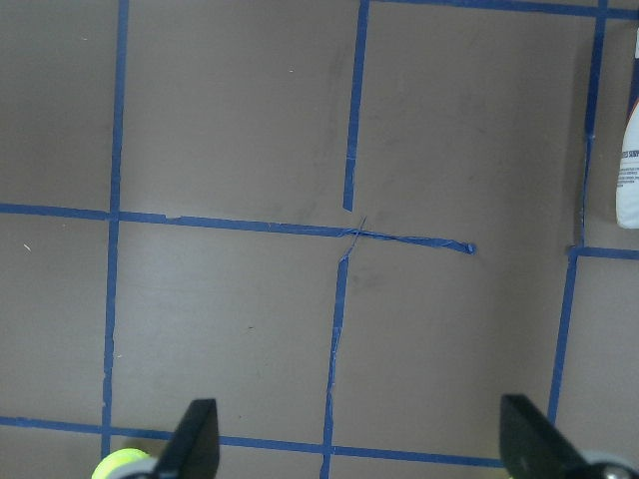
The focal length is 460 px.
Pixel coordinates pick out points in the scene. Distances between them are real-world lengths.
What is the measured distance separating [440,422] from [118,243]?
39.7 cm

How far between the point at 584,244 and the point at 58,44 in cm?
58.1

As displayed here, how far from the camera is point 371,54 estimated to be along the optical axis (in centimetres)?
46.6

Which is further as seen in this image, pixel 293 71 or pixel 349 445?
pixel 349 445

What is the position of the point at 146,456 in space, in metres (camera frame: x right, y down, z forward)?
(-0.186, 0.230, 0.493)

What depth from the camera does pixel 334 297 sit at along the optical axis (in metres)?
0.493

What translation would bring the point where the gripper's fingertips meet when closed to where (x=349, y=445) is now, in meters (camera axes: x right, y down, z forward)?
(0.020, 0.168, 0.349)

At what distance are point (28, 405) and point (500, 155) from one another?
0.579m

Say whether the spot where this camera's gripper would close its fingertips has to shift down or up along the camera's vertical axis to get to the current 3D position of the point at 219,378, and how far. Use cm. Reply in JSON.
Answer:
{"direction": "down", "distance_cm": 9.2}

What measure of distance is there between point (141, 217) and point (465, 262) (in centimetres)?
34.4

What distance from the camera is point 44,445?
519 millimetres

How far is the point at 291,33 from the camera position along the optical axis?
465 millimetres

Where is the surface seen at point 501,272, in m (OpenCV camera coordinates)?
(0.190, 0.033, 0.486)

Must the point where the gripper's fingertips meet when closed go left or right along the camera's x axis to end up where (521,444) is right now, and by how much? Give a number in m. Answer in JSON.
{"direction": "right", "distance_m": 0.044}

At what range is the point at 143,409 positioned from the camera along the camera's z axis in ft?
1.675

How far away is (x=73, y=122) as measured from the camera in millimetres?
480

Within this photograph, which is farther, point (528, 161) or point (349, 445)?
point (349, 445)

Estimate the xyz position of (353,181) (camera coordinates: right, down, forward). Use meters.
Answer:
(0.034, -0.062, 0.479)

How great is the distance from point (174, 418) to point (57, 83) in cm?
37.7

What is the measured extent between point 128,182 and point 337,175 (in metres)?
0.219

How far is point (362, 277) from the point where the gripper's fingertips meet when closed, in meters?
0.331

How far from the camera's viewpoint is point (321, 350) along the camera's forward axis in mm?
499

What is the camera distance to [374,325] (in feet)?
1.623

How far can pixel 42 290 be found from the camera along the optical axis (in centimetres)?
49.9

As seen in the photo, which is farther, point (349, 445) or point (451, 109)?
point (349, 445)
